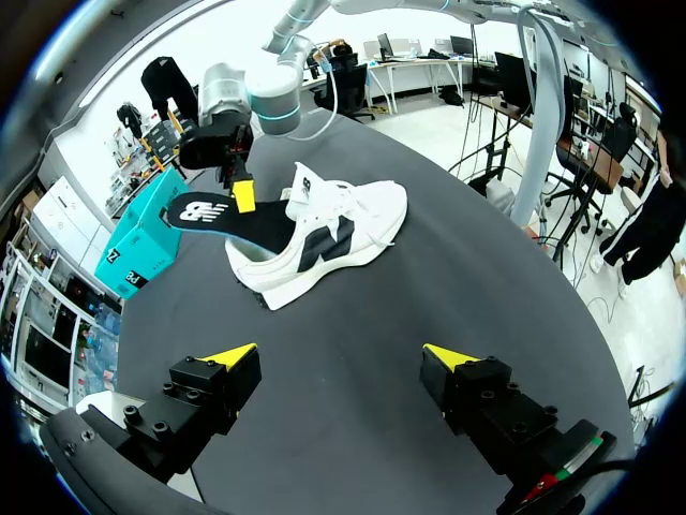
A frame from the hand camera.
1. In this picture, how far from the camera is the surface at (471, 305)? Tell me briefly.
Estimated at 25.6 centimeters.
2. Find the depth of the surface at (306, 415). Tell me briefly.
Around 22.9 centimeters.
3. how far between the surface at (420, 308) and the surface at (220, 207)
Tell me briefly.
Looks like 28.8 centimeters.
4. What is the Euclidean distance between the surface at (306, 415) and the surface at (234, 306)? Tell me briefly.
They're about 21.8 centimeters apart.
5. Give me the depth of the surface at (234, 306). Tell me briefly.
I'd say 35.3 centimeters.
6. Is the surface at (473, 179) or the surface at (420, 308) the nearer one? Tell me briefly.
That's the surface at (420, 308).
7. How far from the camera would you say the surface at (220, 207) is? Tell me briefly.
About 25.5 centimeters.
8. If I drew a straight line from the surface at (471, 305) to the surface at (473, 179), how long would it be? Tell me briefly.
Best guess: 74.3 centimeters.
